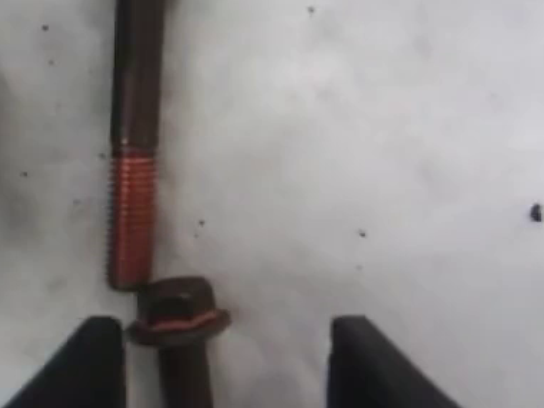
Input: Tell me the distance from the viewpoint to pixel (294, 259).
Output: about 14.9 cm
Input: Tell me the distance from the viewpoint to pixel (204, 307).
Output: about 13.9 cm
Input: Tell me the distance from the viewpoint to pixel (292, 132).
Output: about 14.8 cm
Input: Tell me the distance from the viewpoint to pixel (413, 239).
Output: about 15.0 cm
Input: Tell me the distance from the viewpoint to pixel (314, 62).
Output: about 14.8 cm
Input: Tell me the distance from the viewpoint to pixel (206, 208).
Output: about 14.7 cm
